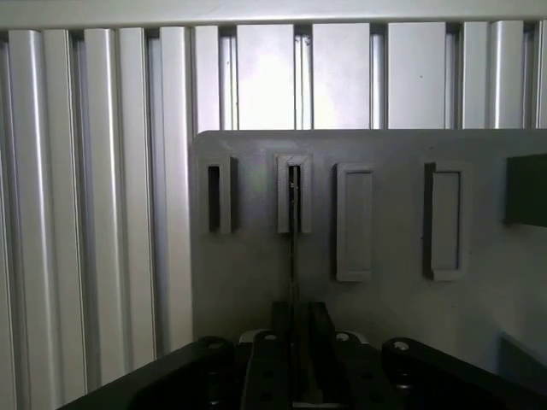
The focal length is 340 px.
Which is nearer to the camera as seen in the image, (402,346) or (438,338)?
(402,346)

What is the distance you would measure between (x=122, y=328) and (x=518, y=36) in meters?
0.26

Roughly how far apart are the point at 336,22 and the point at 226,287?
0.15 m

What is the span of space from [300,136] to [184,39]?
0.263 ft

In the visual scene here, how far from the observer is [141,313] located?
0.602 feet

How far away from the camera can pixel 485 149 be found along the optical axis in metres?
0.17

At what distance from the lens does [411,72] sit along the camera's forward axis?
0.18m

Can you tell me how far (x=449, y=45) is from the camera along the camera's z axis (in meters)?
0.18

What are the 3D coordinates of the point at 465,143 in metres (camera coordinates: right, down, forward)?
(0.098, -0.034, 0.170)

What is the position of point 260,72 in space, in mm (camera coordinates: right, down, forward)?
(-7, -72, 177)

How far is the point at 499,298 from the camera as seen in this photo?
0.571 feet

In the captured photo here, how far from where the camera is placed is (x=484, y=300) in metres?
0.17

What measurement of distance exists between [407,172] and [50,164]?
18.9 cm

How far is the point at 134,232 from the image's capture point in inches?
7.15

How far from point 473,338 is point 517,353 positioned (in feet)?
0.06

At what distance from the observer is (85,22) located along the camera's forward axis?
17.6cm

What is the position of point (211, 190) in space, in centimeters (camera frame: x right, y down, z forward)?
(-2.7, -0.8, 15.1)

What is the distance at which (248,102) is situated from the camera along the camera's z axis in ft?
0.58

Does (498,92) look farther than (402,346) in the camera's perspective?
Yes

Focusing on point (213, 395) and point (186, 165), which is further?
point (186, 165)

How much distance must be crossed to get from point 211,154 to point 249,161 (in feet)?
0.09
